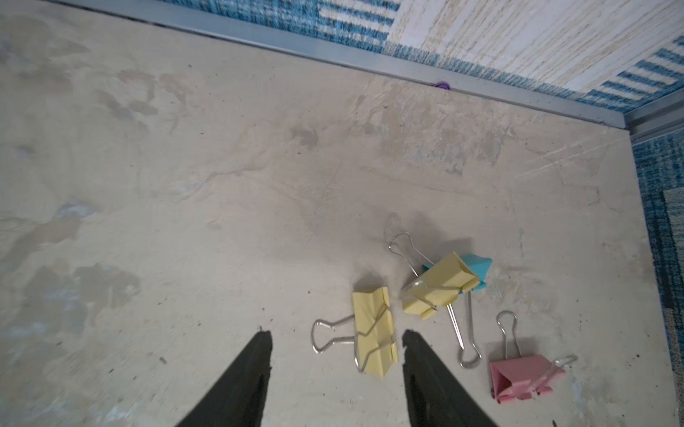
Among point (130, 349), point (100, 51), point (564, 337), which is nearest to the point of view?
point (130, 349)

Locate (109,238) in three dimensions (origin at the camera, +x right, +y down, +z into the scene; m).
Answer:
(-0.152, 0.017, 0.159)

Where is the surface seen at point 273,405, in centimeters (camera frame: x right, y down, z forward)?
(-4.3, 12.1, 16.1)

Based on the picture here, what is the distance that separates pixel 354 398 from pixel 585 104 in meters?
0.408

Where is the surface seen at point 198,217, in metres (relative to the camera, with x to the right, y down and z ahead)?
(-0.100, 0.004, 0.172)

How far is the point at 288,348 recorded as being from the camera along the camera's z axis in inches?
6.66

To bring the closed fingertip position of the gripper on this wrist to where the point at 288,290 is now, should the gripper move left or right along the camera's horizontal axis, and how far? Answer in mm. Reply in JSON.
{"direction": "left", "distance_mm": 37}

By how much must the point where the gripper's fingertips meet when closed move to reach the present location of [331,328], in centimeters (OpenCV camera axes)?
(-0.5, 3.0, 8.2)

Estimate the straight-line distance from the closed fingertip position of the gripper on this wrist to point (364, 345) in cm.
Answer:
8.9

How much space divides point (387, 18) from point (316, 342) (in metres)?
0.268

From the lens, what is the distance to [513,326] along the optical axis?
0.681 feet

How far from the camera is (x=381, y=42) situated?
0.245 meters

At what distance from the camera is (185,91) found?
0.186 m

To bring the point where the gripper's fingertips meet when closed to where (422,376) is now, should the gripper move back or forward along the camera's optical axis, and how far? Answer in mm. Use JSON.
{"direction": "back", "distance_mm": 18}

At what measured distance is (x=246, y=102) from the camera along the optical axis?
0.195m

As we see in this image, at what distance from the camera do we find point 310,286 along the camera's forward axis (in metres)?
0.180

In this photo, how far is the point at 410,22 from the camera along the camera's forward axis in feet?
0.740

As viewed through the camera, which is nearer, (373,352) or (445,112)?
(373,352)

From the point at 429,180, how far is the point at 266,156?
0.467 ft

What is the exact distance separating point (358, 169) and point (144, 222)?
0.527ft

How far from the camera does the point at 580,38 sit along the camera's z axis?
0.227 metres

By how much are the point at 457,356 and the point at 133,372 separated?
0.228 meters

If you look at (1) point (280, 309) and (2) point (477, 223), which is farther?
(2) point (477, 223)

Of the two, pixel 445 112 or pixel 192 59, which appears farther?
pixel 445 112

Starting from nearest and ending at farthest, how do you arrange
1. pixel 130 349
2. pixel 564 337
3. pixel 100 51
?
pixel 130 349
pixel 100 51
pixel 564 337

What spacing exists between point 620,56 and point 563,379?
0.975ft

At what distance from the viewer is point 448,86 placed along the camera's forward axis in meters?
0.253
